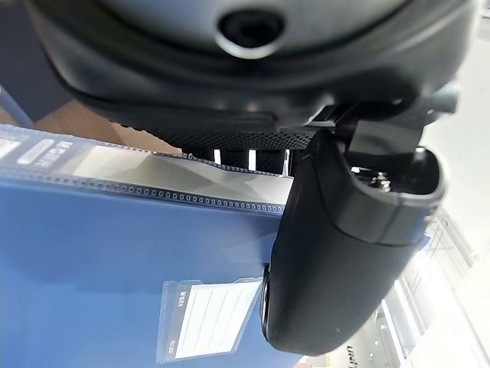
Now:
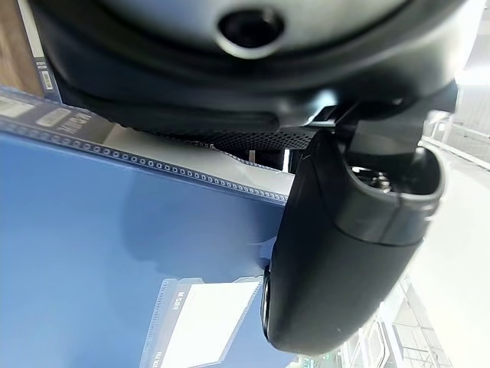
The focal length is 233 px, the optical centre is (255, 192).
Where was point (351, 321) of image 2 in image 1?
on the gripper
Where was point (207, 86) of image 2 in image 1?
on the gripper
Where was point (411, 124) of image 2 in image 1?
on the gripper
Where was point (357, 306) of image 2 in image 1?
on the gripper
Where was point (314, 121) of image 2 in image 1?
on the gripper
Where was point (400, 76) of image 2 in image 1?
on the gripper
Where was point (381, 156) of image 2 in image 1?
on the gripper
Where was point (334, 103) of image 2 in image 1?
on the gripper
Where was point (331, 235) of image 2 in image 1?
on the gripper
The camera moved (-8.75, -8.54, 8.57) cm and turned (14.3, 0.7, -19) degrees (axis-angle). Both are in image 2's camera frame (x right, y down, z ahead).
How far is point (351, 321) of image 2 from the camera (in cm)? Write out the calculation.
Same point in image 1: it moves with the camera, so can't triangulate
Depth ≈ 7.9 cm
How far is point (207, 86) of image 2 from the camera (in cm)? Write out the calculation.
Same point in image 1: it moves with the camera, so can't triangulate
Depth ≈ 5.1 cm
